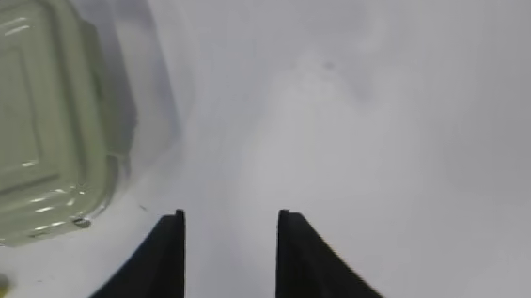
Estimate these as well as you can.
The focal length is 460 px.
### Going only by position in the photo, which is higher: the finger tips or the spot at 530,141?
The spot at 530,141.

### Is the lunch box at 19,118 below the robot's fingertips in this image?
No.

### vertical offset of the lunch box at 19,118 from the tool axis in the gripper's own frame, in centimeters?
2.2 cm down.

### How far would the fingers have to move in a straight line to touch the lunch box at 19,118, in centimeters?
Roughly 19.2 cm.

